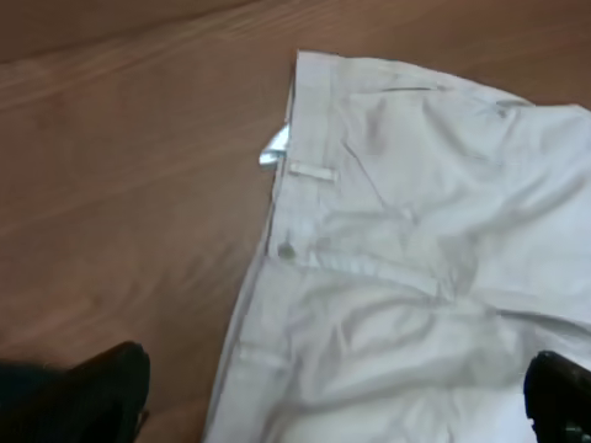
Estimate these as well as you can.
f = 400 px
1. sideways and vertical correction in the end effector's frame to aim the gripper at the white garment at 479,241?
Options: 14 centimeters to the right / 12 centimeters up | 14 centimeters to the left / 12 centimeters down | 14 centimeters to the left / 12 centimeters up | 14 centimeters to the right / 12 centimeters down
14 centimeters to the right / 12 centimeters down
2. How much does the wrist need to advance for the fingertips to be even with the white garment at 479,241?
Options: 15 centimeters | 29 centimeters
29 centimeters
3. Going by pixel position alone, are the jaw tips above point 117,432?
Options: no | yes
yes
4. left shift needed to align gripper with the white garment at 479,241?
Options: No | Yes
No
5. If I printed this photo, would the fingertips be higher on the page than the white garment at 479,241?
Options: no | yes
no
